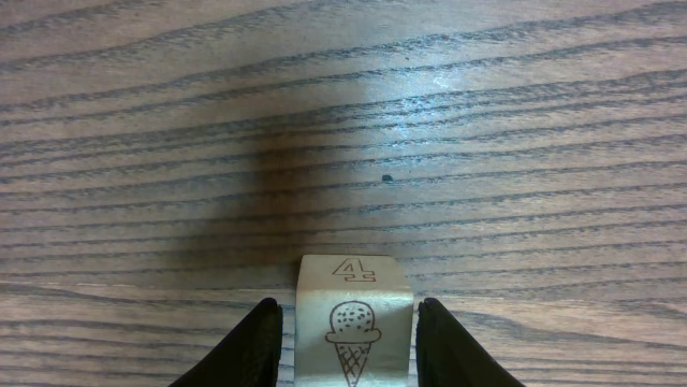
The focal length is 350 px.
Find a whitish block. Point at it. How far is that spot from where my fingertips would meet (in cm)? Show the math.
Where the fingertips would meet: pixel (341, 317), depth ≈ 9.5 cm
Whitish block: pixel (354, 296), depth ≈ 8.8 cm
Forward = object depth - fingertip depth = 8.8 - 9.5 = -0.7 cm
Right of the fingertips ≈ 0.3 cm
Down from the fingertips ≈ -0.8 cm
Distance = √(forward² + right² + down²) = √((-0.7)² + 0.3² + (-0.8)²) = 1.1 cm
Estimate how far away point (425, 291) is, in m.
0.12
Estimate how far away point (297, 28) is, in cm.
10.6
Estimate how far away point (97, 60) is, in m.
0.10
